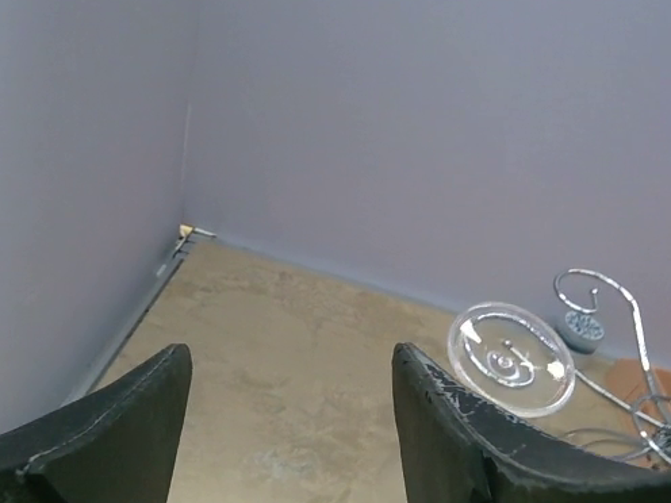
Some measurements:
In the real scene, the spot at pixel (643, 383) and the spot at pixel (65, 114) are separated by 0.772 m, point to point.
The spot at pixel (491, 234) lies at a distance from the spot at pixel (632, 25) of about 0.315 m.
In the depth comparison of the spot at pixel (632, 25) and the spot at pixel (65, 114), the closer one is the spot at pixel (65, 114).
